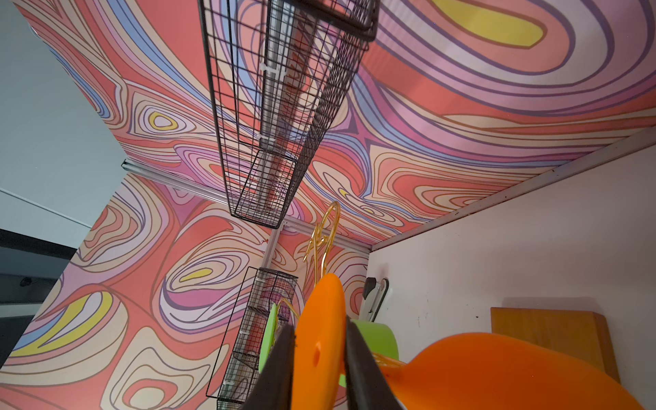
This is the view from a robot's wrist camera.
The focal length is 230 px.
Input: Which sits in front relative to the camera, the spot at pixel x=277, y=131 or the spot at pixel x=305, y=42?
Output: It's the spot at pixel x=305, y=42.
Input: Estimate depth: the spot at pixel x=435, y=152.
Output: I'd estimate 42.6 cm.
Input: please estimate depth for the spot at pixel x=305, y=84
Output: Around 37.4 cm.
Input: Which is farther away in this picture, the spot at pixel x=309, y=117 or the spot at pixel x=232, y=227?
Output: Probably the spot at pixel x=232, y=227.
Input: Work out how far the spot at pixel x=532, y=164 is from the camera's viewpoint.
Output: The depth is 38.0 cm.
